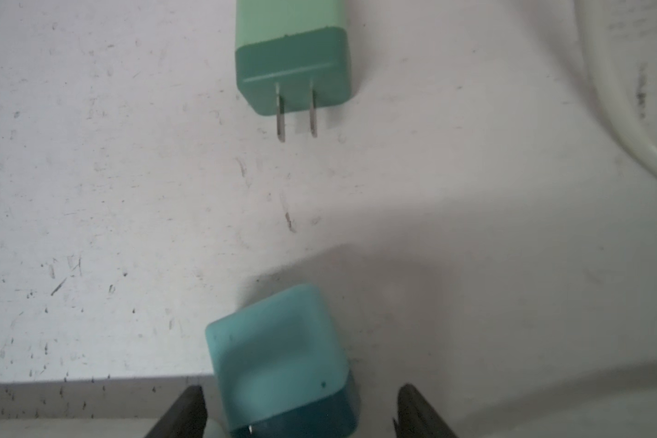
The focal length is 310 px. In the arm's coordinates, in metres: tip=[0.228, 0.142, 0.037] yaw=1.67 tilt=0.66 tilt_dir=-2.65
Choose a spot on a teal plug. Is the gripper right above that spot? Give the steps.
Teal plug: at (280, 383)
Where the gripper would land: (300, 395)
Offset right in the picture ≈ -0.007 m
Offset up in the picture ≈ 0.003 m
Picture right, in the arm's axes = (cos(yaw), sin(yaw)) = (cos(1.67), sin(1.67)) = (-0.099, 0.995)
Picture up, in the arm's axes = (-sin(yaw), cos(yaw)) = (-0.995, -0.099)
Move = offset right × picture right + offset up × picture up = -0.007 × (-0.099, 0.995) + 0.003 × (-0.995, -0.099) = (-0.002, -0.007) m
New position = tip + move = (0.228, 0.142) + (-0.002, -0.007) = (0.226, 0.135) m
Distance to move = √((-0.002)² + (-0.007)²) = 0.007 m
Lined up (within 0.02 m)? 0.007 < 0.02, so yes
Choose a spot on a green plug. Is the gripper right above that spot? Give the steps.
Green plug: at (291, 39)
Where the gripper would land: (300, 395)
Offset right in the picture ≈ -0.002 m
Offset up in the picture ≈ 0.111 m
Picture right, in the arm's axes = (cos(yaw), sin(yaw)) = (cos(1.67), sin(1.67)) = (-0.099, 0.995)
Picture up, in the arm's axes = (-sin(yaw), cos(yaw)) = (-0.995, -0.099)
Move = offset right × picture right + offset up × picture up = -0.002 × (-0.099, 0.995) + 0.111 × (-0.995, -0.099) = (-0.110, -0.013) m
New position = tip + move = (0.228, 0.142) + (-0.110, -0.013) = (0.118, 0.129) m
Distance to move = √((-0.110)² + (-0.013)²) = 0.111 m
Lined up (within 0.02 m)? 0.111 ≥ 0.02, so no
